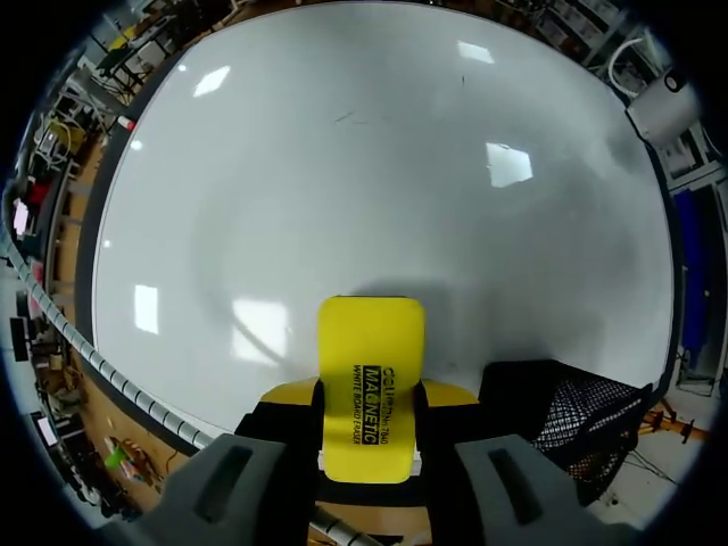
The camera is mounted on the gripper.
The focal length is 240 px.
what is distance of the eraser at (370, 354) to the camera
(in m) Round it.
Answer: 0.11
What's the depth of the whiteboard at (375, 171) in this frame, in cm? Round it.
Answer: 15
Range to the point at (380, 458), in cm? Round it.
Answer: 10
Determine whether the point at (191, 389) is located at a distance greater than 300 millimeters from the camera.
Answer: no
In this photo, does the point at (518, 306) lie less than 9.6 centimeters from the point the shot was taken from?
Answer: no
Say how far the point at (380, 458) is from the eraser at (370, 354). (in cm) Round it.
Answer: 6
